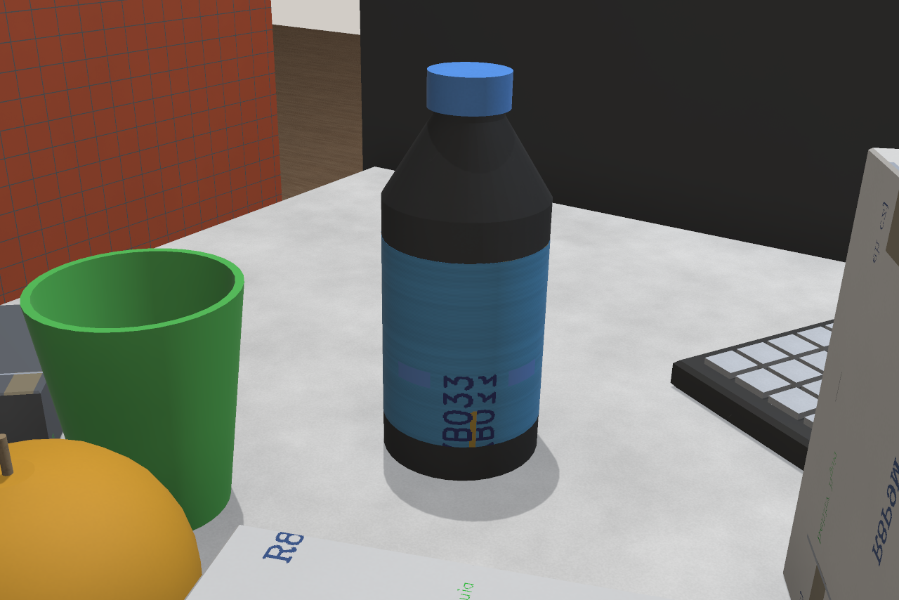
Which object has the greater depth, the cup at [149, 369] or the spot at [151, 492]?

The cup at [149, 369].

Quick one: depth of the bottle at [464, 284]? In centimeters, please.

Around 32.6 centimetres.

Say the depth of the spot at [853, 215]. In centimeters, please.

Around 56.5 centimetres.

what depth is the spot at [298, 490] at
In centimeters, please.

Around 35.2 centimetres.

